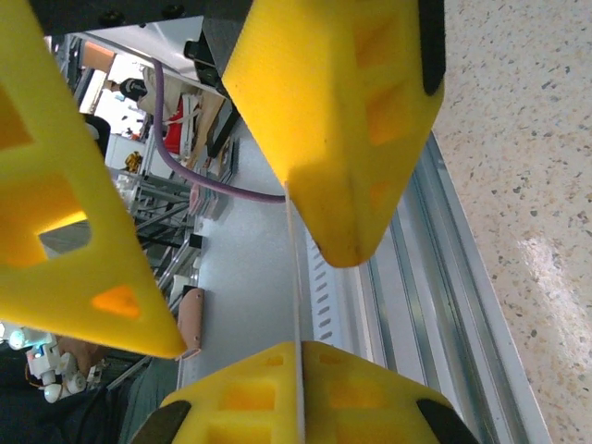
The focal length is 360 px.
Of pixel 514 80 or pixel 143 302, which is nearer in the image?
pixel 143 302

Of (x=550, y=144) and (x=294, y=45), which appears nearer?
(x=294, y=45)

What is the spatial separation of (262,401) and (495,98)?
0.222m

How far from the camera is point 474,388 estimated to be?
0.184 m

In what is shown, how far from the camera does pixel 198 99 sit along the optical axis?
92.5 centimetres

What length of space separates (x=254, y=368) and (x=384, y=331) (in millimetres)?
191

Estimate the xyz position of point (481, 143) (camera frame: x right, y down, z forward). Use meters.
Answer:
(0.111, -0.050, 0.217)

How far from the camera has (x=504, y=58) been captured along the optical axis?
21.7cm

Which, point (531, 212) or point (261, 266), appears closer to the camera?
point (531, 212)

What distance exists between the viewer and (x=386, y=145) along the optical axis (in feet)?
0.215

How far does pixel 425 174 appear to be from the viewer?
0.252 metres

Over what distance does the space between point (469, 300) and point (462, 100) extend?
0.131 meters

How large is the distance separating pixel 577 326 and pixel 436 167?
12.7 centimetres

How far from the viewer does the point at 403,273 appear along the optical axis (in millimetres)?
247

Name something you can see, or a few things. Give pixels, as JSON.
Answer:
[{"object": "thin whitish credit card", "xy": [294, 278]}]

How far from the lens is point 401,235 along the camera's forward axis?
25.7 centimetres

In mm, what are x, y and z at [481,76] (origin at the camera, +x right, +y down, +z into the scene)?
(118, -95, 229)

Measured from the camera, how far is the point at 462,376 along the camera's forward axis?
0.629ft
